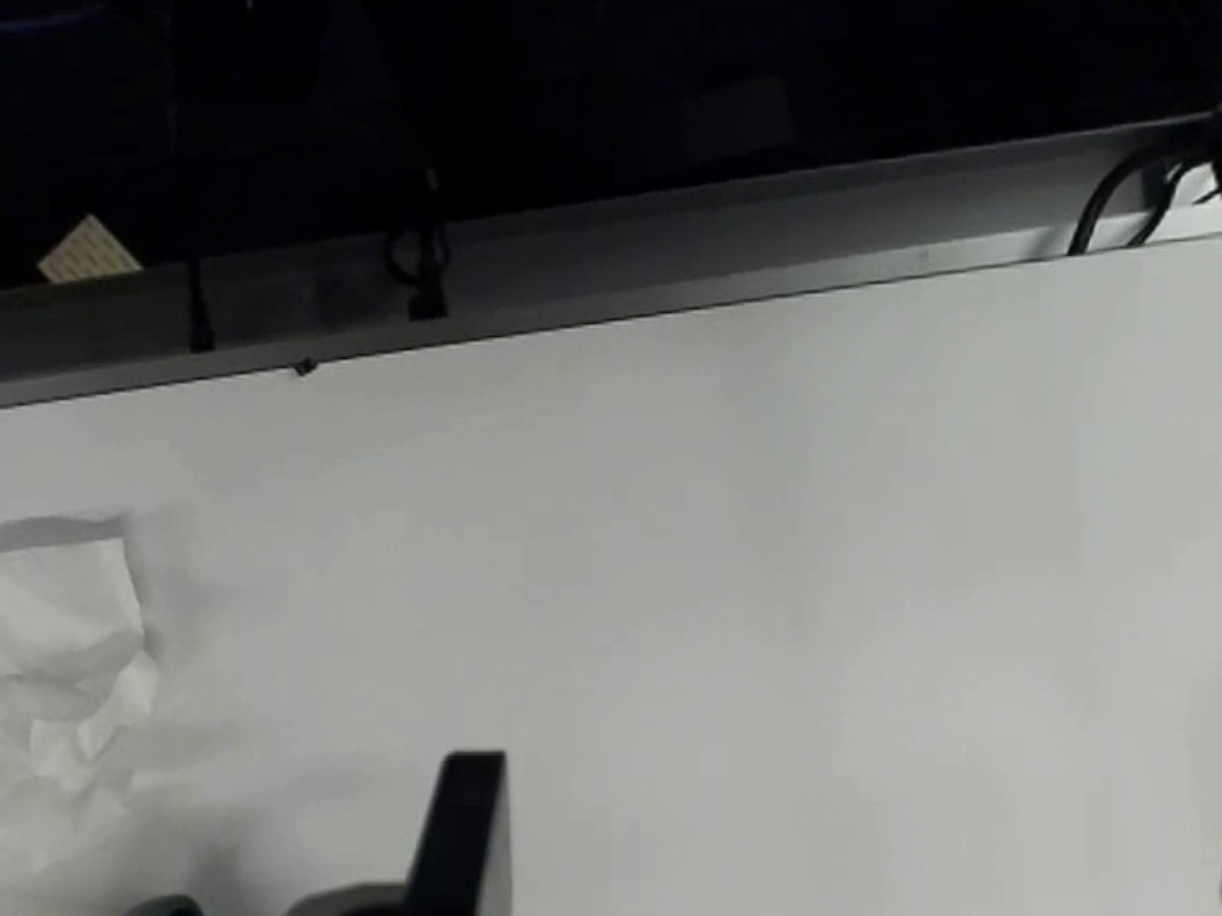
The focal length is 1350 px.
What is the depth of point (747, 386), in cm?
64.6
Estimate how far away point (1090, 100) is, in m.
1.412
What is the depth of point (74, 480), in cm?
64.0
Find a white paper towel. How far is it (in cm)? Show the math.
Position in the image: (26, 693)
Endpoints: (15, 876), (29, 521)
Apparent span = √((29 − 15)² + (876 − 521)²) = 355 px
Real span ≈ 17.1 cm
Distance = focal length × real span / apparent span = 1350 × 17.1 / 355 = 65.0 cm
